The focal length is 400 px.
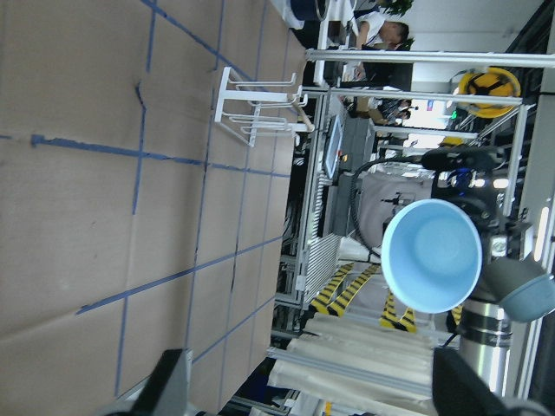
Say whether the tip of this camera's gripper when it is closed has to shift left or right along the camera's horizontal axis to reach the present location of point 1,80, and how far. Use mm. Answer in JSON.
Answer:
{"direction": "left", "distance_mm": 312}

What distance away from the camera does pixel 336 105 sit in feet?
7.44

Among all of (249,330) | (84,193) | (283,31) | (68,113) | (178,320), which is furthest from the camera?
(249,330)

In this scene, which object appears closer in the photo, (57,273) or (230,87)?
(57,273)

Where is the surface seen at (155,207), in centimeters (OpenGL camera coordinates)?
(-23.0, 0.0, -73.6)

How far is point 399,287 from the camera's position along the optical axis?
12.79 inches

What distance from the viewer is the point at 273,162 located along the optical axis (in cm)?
135.1

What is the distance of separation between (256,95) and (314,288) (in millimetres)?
1753

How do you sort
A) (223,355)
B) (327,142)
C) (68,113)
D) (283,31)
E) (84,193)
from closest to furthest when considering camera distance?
(68,113) < (84,193) < (223,355) < (283,31) < (327,142)

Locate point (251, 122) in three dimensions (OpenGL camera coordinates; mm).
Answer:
(-82, 233, -1099)

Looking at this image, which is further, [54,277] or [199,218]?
[199,218]

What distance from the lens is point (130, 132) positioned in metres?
0.64

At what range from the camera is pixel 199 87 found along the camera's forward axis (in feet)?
2.70

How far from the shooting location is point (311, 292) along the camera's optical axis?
7.860 ft

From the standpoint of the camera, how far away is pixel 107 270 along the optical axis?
25.05 inches

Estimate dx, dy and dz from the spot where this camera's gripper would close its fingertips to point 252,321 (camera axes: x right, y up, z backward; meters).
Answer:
(-0.109, -0.333, -1.212)

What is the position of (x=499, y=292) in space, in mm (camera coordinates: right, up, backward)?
(290, -113, -530)

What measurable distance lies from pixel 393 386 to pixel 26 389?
1648 mm

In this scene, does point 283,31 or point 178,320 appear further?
point 283,31

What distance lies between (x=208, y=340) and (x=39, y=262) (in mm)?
618

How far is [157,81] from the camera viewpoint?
0.69 m

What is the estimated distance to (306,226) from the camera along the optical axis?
2.13m

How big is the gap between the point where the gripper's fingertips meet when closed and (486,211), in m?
0.33

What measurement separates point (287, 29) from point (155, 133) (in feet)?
2.55

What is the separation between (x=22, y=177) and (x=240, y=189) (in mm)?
666

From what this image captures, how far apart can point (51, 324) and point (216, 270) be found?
20.08 inches

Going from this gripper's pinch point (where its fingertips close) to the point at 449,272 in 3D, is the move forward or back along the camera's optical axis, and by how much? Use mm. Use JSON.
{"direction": "forward", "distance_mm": 169}
